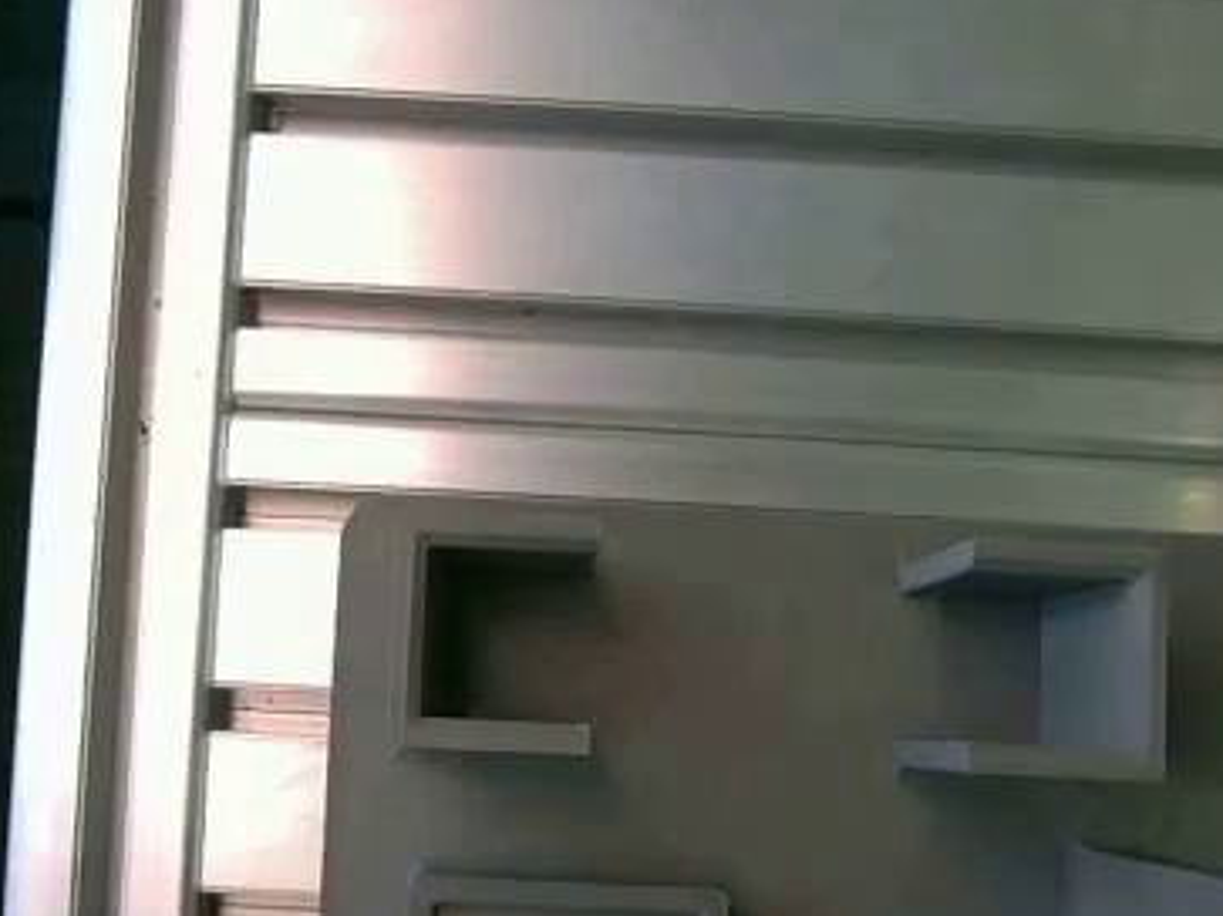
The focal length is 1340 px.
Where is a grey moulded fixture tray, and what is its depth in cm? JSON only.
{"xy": [1049, 661], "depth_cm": 25.1}
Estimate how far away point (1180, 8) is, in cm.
26.7
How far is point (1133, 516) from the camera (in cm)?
26.3
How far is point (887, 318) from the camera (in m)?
0.265
